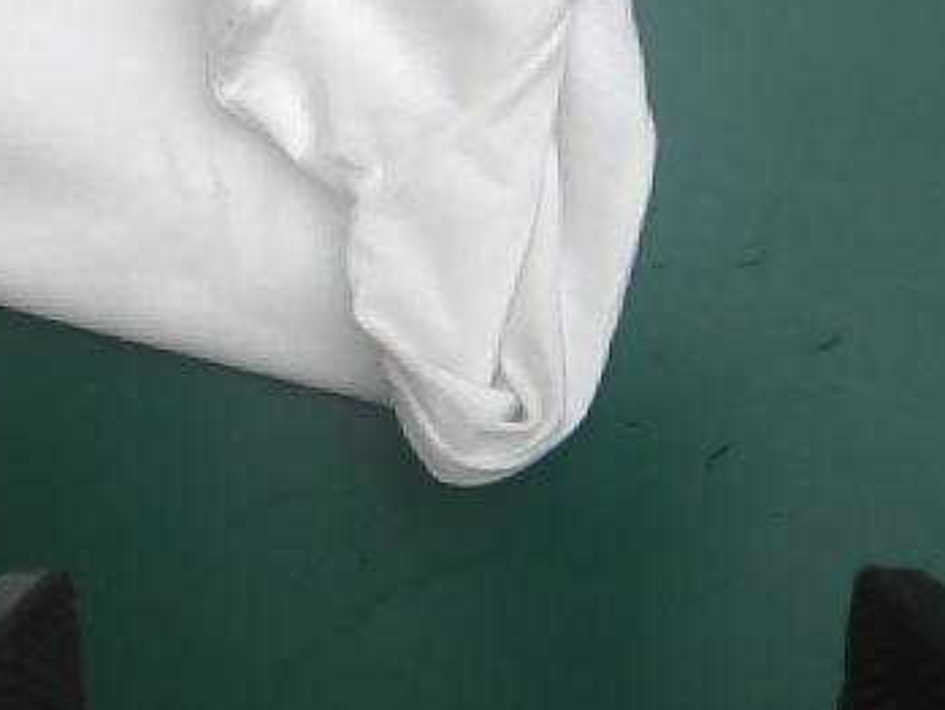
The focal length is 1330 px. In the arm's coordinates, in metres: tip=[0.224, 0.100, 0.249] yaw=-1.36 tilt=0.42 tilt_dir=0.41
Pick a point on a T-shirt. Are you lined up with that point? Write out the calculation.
T-shirt: at (199, 39)
Spot straight below the gripper: (510, 500)
Offset right in the picture: about -0.067 m
Offset up in the picture: about 0.097 m
Picture right, in the arm's axes = (cos(yaw), sin(yaw)) = (cos(-1.36), sin(-1.36)) = (0.209, -0.978)
Picture up, in the arm's axes = (-sin(yaw), cos(yaw)) = (0.978, 0.209)
Move = offset right * picture right + offset up * picture up = -0.067 * (0.209, -0.978) + 0.097 * (0.978, 0.209) = (0.081, 0.086) m
Goal = tip + move = (0.224, 0.100) + (0.081, 0.086) = (0.305, 0.186) m
Length of the move = sqrt(0.081^2 + 0.086^2) = 0.118 m
Lined up (within 0.02 m)? 0.118 >= 0.02, so no
